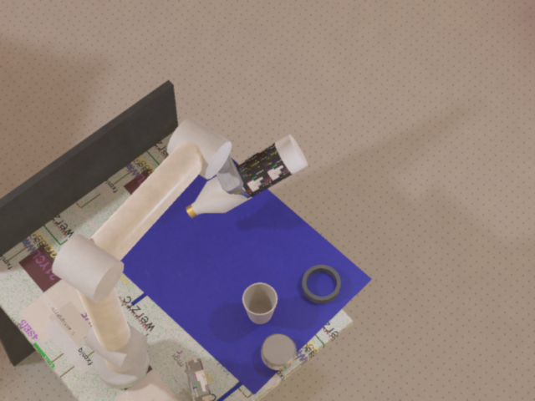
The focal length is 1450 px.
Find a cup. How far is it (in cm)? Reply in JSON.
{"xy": [260, 302], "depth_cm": 357.7}
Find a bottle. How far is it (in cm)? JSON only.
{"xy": [252, 177], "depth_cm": 347.6}
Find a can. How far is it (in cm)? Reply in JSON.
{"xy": [278, 352], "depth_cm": 348.7}
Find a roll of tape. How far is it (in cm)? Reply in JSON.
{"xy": [325, 270], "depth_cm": 360.3}
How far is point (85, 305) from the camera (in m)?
3.069
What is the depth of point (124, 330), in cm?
326.4
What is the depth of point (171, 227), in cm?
367.3
